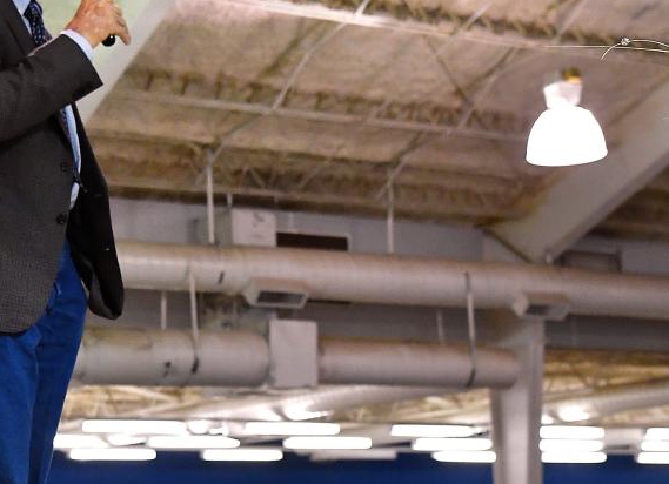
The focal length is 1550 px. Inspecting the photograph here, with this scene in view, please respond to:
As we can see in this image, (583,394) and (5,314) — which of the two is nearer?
(5,314)

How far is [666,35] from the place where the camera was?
35.6 feet

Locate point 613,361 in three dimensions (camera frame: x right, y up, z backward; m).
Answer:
(2.89, -1.25, -16.28)

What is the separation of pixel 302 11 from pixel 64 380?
7193 millimetres

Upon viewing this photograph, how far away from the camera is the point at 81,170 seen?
6.95ft

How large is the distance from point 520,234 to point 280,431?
5637 mm

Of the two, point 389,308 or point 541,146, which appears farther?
point 389,308

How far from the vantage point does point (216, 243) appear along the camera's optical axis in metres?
11.3

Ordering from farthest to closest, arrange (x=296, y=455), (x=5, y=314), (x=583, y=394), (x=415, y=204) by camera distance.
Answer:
(x=296, y=455)
(x=583, y=394)
(x=415, y=204)
(x=5, y=314)

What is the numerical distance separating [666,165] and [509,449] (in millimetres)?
2827

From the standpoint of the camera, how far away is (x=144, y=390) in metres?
17.7

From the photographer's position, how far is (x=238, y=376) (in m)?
10.8

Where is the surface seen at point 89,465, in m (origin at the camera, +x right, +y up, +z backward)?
(-3.18, -2.92, -19.89)

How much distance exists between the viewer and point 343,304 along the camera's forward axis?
12611 millimetres

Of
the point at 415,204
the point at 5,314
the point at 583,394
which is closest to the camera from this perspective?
the point at 5,314

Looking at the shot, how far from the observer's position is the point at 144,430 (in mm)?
15414

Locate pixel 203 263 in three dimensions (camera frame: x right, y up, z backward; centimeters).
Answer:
(-86, -14, -1011)

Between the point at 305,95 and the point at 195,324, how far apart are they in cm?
180

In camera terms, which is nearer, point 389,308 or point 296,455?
point 389,308

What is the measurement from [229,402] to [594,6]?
650 cm

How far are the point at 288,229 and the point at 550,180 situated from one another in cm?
207

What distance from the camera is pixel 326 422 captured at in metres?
18.6

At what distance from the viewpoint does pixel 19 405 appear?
1887 mm
